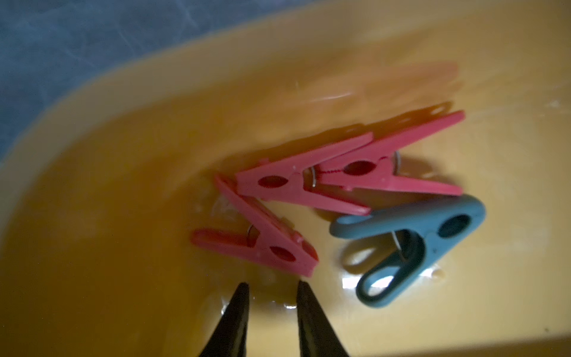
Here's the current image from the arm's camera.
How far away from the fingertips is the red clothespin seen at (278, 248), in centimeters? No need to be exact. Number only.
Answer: 2
